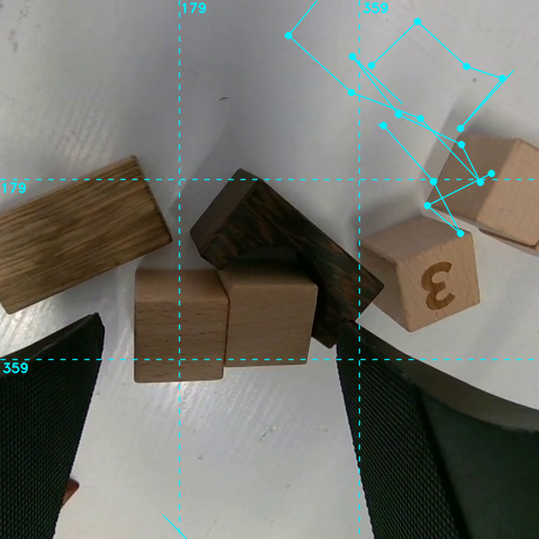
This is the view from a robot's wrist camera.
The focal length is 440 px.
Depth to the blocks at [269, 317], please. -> 14.5 centimetres
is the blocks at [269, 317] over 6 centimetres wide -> no
